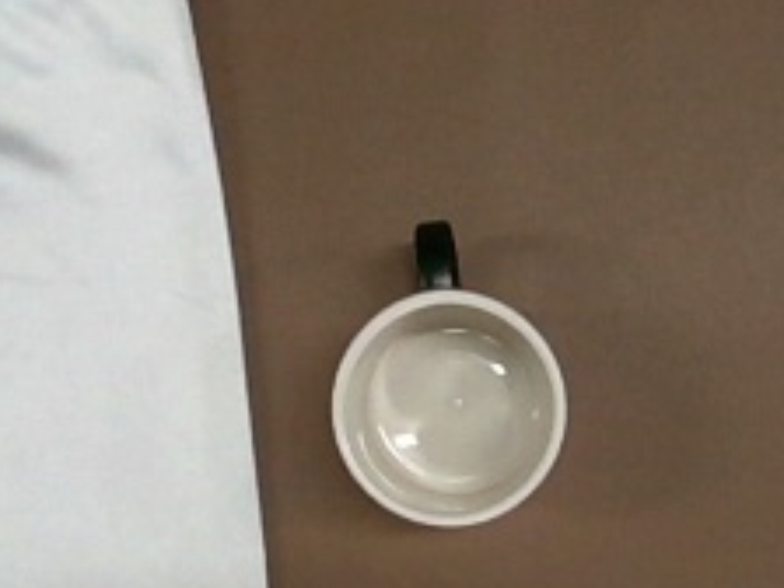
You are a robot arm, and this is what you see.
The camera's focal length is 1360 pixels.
Teleop here, how wide is the white mug at column 453, row 386 so I can set the jaws (inches)?
Answer: That'd be about 4.0 inches.
Work out how far the white mug at column 453, row 386 is from the camera's viewpoint. Measure in inches.
Answer: It's about 24.7 inches away.
